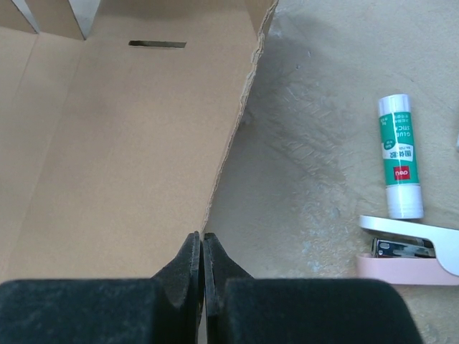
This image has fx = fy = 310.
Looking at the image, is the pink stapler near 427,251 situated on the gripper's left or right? Right.
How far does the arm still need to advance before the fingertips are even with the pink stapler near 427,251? 0.012 m.
